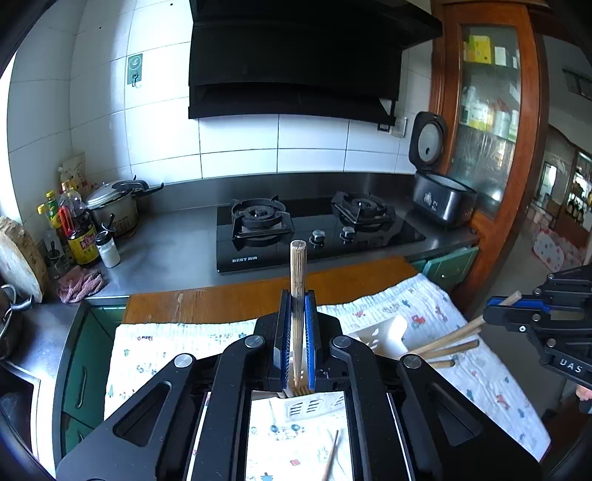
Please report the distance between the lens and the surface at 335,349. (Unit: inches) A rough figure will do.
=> Looks like 3 in.
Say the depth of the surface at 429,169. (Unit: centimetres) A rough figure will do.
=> 100 cm, roughly.
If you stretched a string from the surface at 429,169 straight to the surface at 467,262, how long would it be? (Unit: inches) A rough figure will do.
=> I get 20 in.
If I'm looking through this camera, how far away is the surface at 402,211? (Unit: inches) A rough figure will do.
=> Looks like 39 in.
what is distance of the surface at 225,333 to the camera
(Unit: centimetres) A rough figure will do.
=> I'd estimate 40 cm.
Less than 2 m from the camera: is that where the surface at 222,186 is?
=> Yes
